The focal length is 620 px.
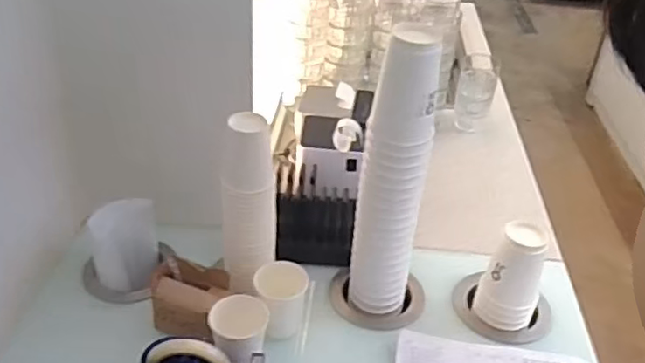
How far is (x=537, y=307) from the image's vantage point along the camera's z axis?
3.128 feet

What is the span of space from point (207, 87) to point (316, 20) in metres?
0.31

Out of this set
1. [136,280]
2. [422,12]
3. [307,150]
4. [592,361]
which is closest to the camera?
[592,361]

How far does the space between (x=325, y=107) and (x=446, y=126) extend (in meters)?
0.34

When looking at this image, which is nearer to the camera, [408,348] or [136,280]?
[408,348]

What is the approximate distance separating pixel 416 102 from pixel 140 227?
18.73 inches

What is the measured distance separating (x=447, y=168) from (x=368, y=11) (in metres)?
0.36

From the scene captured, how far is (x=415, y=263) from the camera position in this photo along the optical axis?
38.42 inches

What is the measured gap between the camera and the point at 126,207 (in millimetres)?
926

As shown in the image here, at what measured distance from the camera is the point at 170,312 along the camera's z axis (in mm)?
864

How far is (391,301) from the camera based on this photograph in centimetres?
94.3

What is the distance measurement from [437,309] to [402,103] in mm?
379

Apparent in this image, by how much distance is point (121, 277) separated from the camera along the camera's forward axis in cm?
92.8

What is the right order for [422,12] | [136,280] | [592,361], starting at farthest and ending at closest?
[422,12] → [136,280] → [592,361]

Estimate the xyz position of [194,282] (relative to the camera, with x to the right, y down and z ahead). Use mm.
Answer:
(-178, 140, 864)

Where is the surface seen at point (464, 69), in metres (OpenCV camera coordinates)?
(0.309, -0.244, 1.355)

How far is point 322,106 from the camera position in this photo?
3.862ft

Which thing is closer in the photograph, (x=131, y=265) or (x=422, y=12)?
(x=131, y=265)

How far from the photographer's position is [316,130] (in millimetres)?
1110

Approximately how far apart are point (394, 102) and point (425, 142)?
0.255 feet

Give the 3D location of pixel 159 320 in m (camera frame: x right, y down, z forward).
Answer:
(-0.228, 0.195, 0.871)

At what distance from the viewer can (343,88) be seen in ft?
3.93

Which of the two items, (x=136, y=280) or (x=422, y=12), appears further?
(x=422, y=12)
